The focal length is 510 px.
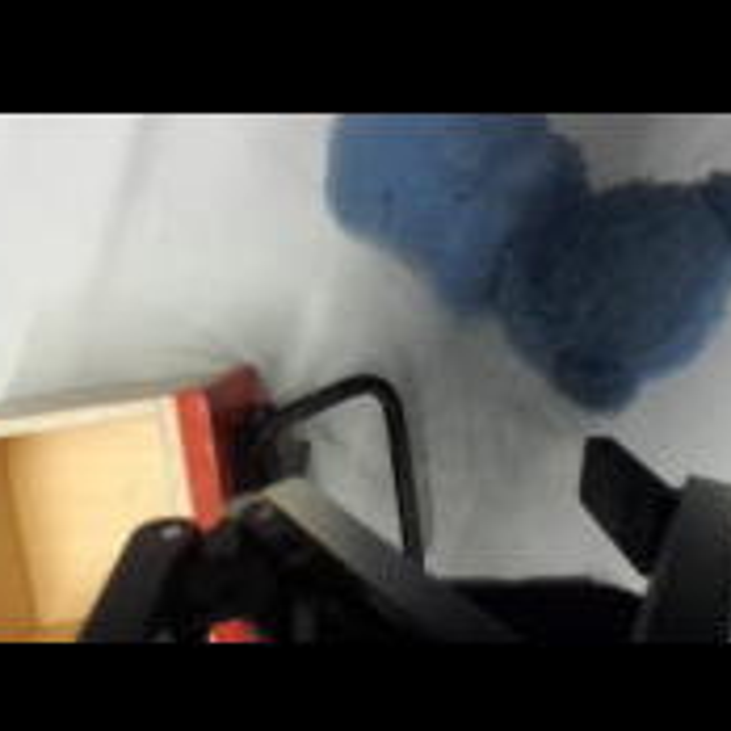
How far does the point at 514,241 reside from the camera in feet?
0.594

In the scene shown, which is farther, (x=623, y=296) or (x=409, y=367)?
(x=409, y=367)

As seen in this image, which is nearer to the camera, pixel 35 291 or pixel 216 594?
pixel 216 594

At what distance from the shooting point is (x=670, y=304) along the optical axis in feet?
0.531

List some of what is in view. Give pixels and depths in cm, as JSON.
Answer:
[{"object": "table", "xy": [86, 245], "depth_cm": 23.3}, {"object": "handle", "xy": [401, 460], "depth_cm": 22.7}, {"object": "open drawer", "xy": [31, 518], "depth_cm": 24.1}]

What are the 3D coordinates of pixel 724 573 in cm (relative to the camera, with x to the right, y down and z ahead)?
(5.6, 3.3, 8.1)

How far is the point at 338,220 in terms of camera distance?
21.6cm

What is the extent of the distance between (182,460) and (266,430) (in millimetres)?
53

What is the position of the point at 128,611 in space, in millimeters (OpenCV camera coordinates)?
(-38, 39, 78)

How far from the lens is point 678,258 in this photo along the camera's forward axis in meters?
0.163

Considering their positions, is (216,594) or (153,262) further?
(153,262)

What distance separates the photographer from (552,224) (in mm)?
180

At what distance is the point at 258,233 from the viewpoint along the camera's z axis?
0.754ft

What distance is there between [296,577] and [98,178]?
21.4 centimetres

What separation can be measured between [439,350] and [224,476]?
4.46 inches

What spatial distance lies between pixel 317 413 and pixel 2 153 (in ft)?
0.617

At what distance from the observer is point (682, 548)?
0.087m

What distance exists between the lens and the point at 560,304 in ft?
0.562
